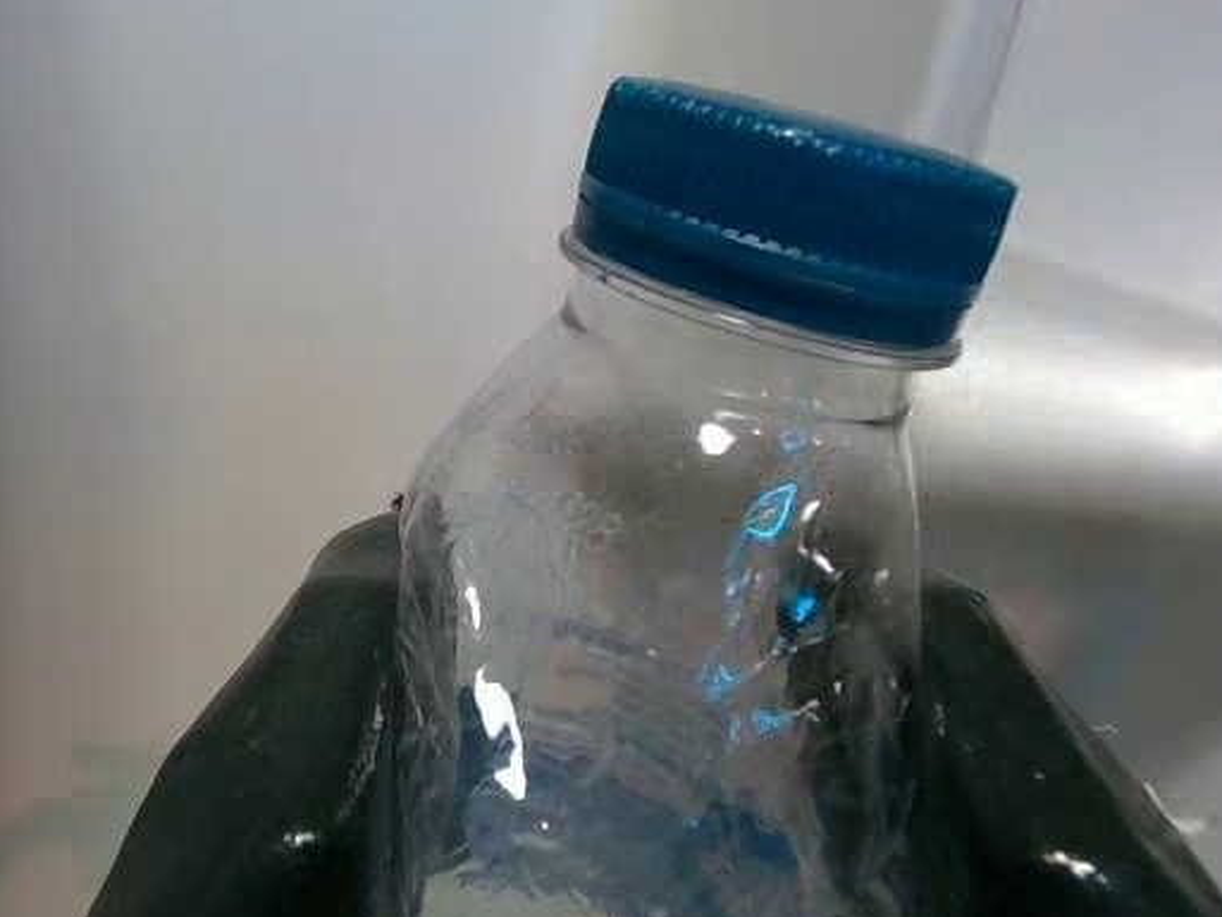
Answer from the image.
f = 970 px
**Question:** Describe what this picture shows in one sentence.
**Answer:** A clear plastic bottle with a blue screw cap is held between two dark gripper fingers against a blurry, pale background.

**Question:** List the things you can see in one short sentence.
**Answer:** There is a clear plastic bottle, its blue cap and two dark gripper fingers.

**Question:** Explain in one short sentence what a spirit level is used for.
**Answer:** A spirit level is used to check whether a surface is perfectly horizontal or vertical.

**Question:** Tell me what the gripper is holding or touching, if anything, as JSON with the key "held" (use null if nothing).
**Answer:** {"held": "clear plastic bottle"}

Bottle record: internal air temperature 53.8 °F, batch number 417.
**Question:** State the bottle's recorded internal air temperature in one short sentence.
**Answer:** The bottle's recorded internal air temperature is 53.8 °F.

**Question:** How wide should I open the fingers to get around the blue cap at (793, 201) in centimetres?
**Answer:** 1.4

